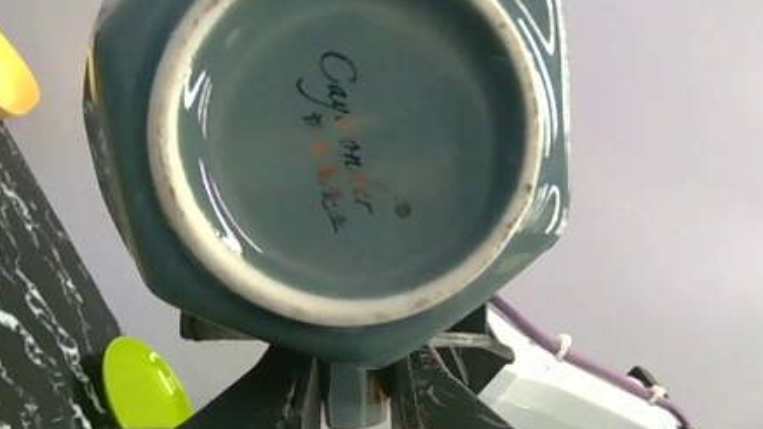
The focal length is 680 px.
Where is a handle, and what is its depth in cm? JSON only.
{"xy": [354, 393], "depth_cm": 11.7}
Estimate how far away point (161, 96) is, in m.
0.076
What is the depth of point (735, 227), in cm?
76.7
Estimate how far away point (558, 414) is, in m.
0.412
